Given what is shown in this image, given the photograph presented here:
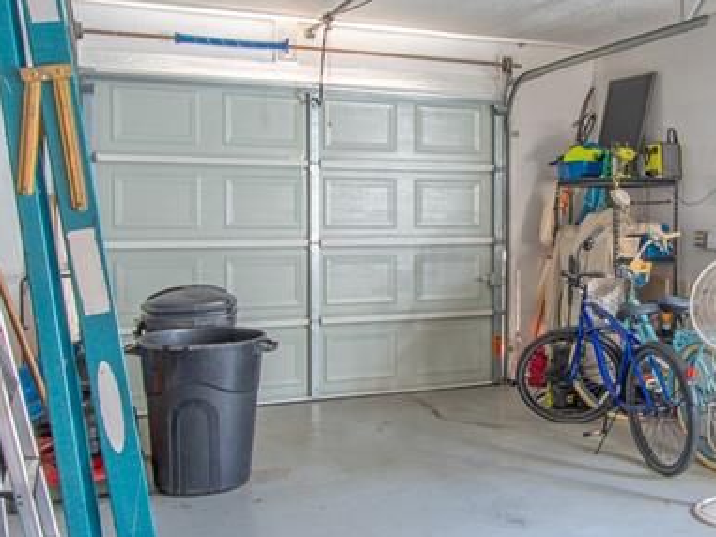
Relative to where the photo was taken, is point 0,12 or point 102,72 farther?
point 102,72

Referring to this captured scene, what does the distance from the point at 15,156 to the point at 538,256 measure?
16.1ft

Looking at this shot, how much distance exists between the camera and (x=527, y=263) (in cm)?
634

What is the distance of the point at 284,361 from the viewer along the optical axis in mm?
5861

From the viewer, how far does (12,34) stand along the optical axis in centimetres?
201

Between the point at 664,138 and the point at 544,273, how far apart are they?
1334 mm

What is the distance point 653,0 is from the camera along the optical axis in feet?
15.8

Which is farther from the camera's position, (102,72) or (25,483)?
(102,72)

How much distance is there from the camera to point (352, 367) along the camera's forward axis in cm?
600

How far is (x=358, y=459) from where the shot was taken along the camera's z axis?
4526 mm

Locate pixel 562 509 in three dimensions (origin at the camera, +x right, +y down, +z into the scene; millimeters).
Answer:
(922, 1070, 3615)

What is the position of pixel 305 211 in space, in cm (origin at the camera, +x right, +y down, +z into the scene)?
(-31, -39, 581)

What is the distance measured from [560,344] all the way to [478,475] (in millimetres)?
1313

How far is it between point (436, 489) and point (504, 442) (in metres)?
0.89

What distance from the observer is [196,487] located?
4.06 metres

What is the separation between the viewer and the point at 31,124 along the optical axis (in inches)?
76.4

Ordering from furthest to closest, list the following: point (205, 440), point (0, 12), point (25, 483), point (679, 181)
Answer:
point (679, 181)
point (205, 440)
point (25, 483)
point (0, 12)

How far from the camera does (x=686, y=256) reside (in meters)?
5.21

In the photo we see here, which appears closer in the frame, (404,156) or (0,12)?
(0,12)

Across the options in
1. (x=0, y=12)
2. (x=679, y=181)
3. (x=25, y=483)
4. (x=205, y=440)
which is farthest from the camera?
(x=679, y=181)

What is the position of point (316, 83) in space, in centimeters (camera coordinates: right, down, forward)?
(-23, -124, 574)

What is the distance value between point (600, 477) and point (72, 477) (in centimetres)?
277

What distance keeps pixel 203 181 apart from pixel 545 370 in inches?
99.8
